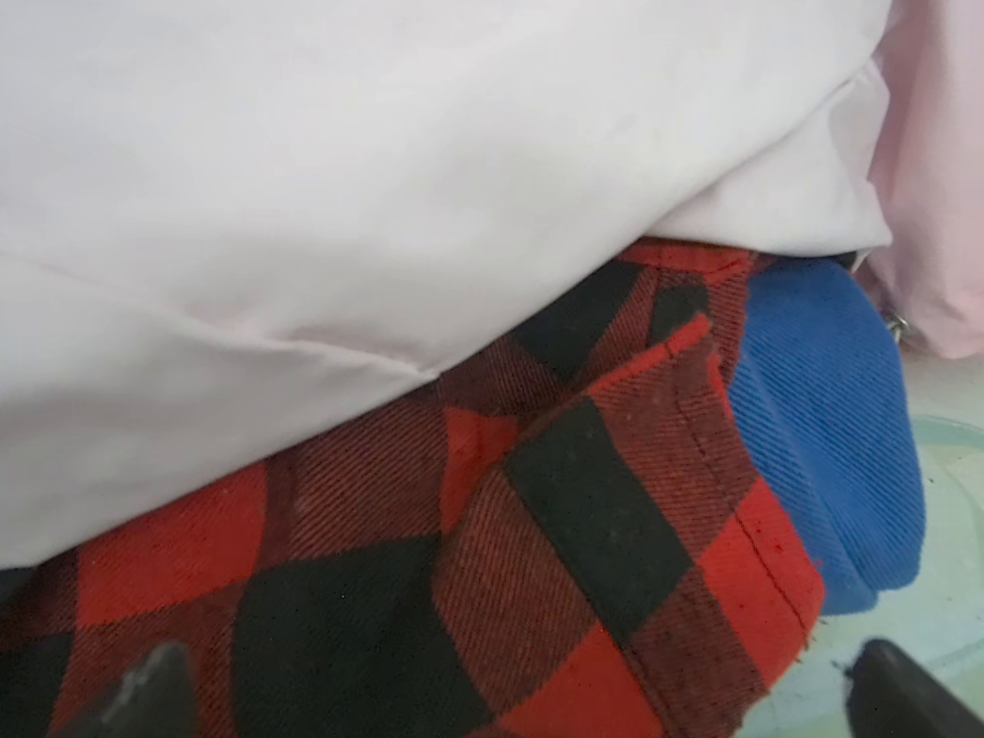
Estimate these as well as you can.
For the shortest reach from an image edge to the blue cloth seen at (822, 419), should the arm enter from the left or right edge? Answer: right
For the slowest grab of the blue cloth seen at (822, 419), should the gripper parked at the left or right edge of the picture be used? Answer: left
